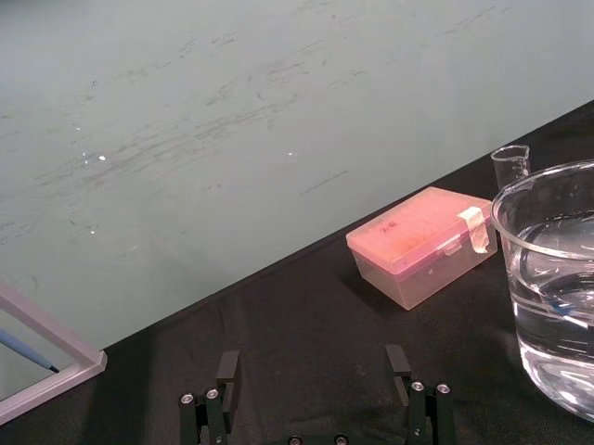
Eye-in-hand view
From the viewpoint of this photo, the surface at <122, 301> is 673 millimeters away.
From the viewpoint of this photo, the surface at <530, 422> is 201 millimeters away.
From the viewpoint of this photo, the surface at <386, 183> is 770 millimeters away.
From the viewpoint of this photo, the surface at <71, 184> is 566 millimeters away.
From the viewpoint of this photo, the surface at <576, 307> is 161 millimeters away.
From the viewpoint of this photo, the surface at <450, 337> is 266 millimeters away.
